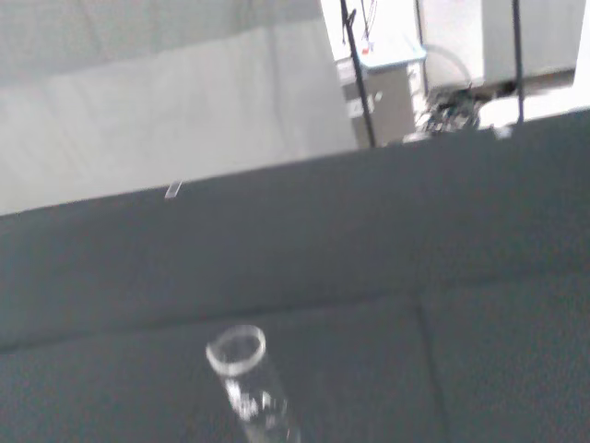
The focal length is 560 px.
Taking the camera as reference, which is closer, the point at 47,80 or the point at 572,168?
the point at 572,168

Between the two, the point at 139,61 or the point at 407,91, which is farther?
the point at 407,91

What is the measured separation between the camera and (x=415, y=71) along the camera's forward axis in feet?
7.93

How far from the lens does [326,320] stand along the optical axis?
1.829 ft

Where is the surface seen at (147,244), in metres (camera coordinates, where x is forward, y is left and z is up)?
(0.763, 0.202, -0.029)

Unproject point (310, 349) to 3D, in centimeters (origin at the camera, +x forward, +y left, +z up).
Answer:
(53.0, -1.2, -12.0)

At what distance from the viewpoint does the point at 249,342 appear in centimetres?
27.8

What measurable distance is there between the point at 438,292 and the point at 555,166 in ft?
0.86

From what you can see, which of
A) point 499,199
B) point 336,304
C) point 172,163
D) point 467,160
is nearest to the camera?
point 336,304

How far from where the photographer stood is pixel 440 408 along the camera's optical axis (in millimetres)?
445

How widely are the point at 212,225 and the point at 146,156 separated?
108.7cm

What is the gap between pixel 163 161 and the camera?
1789mm

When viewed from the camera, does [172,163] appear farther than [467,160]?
Yes

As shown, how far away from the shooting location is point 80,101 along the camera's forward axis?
1633 mm

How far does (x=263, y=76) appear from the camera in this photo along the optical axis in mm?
1752

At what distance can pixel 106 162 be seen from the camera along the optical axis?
174.0 cm

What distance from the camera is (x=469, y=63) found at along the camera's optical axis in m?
2.41

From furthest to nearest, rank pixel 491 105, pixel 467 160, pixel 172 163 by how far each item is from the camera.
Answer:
pixel 491 105 → pixel 172 163 → pixel 467 160

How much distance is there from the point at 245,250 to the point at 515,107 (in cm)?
203.5

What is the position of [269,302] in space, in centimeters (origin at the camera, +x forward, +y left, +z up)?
(60.1, 3.0, -8.5)

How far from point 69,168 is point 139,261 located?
111.6 centimetres

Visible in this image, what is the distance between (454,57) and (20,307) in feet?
7.02

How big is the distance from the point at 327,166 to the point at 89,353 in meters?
0.41
